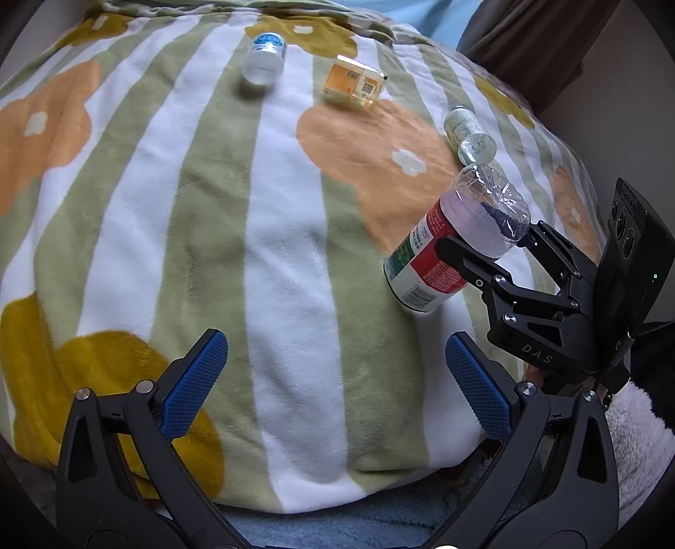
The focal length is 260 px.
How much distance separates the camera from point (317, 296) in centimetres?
19.8

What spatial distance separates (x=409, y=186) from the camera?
28.4 cm

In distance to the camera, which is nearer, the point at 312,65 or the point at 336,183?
the point at 336,183

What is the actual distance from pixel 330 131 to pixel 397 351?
249mm

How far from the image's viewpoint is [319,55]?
367 mm

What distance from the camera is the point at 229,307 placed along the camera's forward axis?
17.2 cm

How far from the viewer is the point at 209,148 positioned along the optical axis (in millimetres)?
225

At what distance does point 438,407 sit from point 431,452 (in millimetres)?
44

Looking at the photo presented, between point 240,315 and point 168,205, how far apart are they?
0.118 m

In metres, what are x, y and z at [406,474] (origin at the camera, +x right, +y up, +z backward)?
(0.061, -0.191, -0.166)

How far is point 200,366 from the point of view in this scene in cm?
8.3

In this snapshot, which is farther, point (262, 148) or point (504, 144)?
point (504, 144)

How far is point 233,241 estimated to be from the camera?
0.637ft

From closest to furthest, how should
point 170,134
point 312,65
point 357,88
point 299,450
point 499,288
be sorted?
point 499,288, point 299,450, point 170,134, point 357,88, point 312,65

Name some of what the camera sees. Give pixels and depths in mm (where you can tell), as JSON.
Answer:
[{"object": "cup", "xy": [433, 260], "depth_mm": 177}, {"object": "blue fleece", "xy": [337, 527]}]

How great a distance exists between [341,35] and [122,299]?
2.000 feet

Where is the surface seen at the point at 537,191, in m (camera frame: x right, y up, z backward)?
(0.416, 0.141, -0.410)

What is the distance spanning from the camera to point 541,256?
0.530 ft
